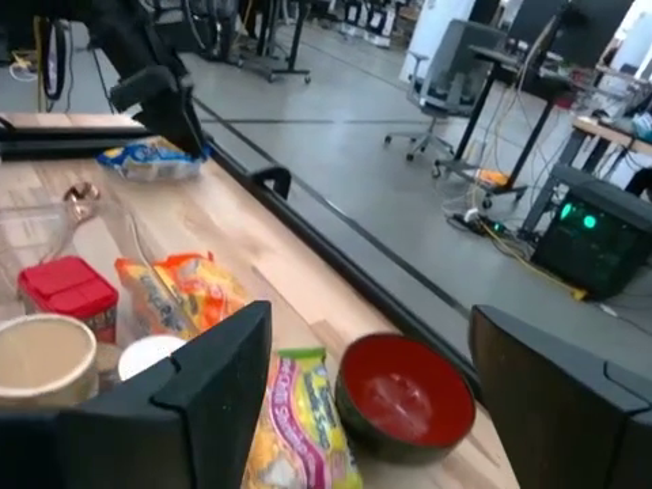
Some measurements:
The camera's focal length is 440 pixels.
[INFO] the red box at (64,290) left/right of gripper: left
[INFO] TCP approach offset of the red box at (64,290): 0.19 m
